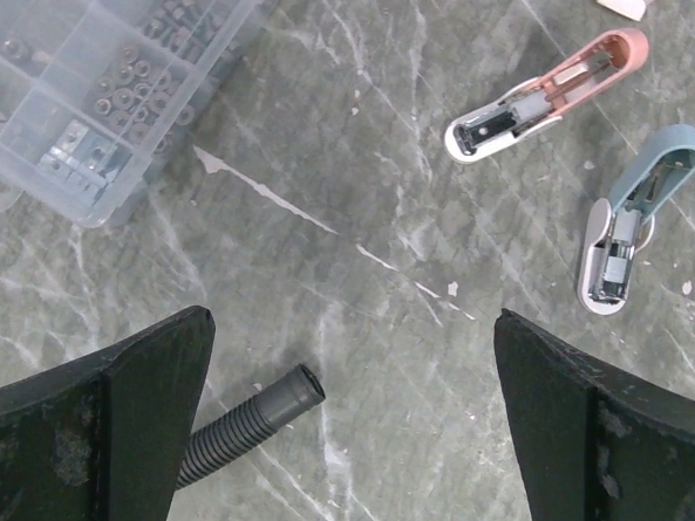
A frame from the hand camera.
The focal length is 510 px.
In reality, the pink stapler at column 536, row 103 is 27 millimeters wide.
